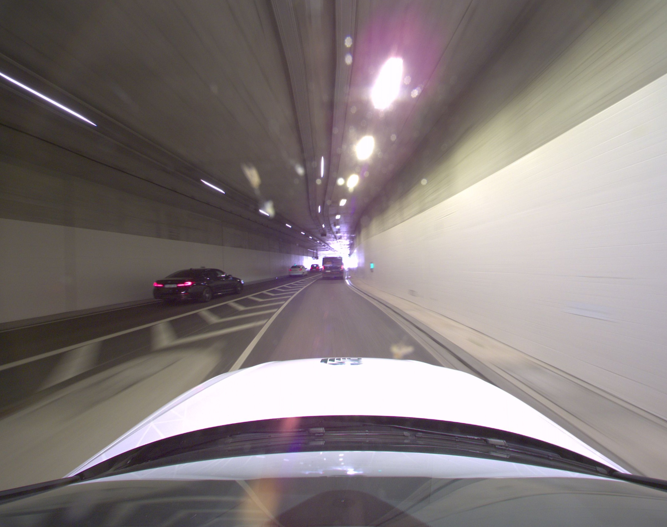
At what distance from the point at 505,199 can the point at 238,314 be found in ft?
24.6

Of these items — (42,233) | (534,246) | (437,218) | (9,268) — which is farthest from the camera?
(42,233)

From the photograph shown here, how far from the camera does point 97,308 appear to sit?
382 inches

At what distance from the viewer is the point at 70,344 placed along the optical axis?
209 inches

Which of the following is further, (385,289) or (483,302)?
(385,289)

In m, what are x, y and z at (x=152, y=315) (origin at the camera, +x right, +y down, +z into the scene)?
(-5.81, 1.64, 8.25)

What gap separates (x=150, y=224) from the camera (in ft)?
41.7

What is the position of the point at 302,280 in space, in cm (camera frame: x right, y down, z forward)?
(-290, 161, 2425)

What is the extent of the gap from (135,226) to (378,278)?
12174 mm

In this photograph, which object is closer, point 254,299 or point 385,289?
point 254,299

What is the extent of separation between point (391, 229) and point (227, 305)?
7509mm

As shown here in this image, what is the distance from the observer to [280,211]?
16715 mm

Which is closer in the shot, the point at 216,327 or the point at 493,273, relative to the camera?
the point at 493,273

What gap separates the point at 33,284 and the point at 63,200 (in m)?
3.01

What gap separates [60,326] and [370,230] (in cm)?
1350

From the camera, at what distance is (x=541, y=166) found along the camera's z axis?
3444 millimetres

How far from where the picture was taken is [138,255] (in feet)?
39.3

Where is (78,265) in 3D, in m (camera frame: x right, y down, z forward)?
(-9.37, 0.06, 9.47)

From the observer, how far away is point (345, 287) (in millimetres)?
15767

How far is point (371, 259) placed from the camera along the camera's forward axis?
15.8m

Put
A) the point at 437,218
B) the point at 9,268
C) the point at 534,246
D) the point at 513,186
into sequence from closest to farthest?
the point at 534,246 < the point at 513,186 < the point at 437,218 < the point at 9,268

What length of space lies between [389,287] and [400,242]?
262cm

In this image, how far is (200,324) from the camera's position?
21.9 feet
